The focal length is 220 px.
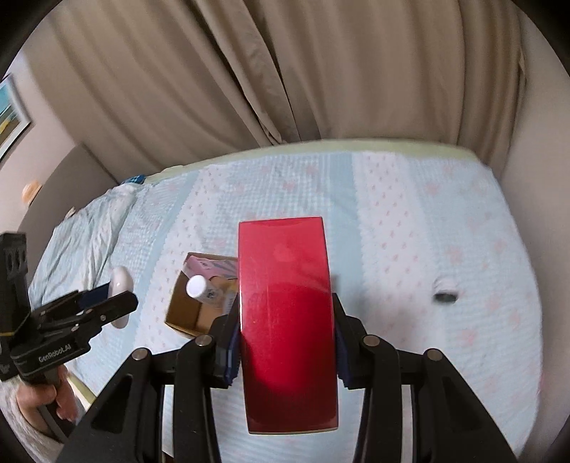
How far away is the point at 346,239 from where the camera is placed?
47.2 centimetres

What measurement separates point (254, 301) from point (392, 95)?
73.5cm

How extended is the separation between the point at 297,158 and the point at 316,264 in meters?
0.630

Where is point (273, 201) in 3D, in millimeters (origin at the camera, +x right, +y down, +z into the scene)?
(-29, -110, 583)

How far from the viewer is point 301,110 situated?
70.4cm

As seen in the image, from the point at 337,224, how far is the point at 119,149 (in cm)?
120.3

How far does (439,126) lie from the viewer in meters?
0.539

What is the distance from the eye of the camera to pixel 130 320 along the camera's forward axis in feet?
1.667

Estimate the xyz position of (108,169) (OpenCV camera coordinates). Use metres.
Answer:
(-1.110, -0.459, 0.987)

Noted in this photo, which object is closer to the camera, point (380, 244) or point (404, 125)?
point (380, 244)

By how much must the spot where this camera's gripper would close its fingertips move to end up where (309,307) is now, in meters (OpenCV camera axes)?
(0.008, -0.013, -0.054)

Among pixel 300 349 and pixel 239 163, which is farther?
pixel 239 163

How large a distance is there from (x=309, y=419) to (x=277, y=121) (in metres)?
0.858

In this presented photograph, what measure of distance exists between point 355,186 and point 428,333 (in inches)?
15.57

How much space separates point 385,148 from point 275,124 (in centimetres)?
41.2

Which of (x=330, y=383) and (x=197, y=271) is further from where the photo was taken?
(x=197, y=271)

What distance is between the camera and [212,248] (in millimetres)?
556

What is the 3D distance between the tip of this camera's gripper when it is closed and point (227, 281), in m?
0.389

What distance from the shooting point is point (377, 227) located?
466mm

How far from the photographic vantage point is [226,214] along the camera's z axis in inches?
23.89

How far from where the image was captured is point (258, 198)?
23.77 inches

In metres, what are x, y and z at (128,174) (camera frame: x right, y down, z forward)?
(-0.933, -0.405, 1.023)

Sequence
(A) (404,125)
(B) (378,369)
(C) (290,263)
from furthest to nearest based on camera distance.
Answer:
(A) (404,125), (C) (290,263), (B) (378,369)

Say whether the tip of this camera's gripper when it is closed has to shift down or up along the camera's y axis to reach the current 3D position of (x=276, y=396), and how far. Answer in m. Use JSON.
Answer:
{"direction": "down", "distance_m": 0.021}

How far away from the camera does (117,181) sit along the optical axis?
1.043m

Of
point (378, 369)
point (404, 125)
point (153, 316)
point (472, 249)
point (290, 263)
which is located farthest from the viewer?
point (404, 125)

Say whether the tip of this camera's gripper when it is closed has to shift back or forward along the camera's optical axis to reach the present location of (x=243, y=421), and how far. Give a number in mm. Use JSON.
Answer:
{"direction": "forward", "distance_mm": 186}
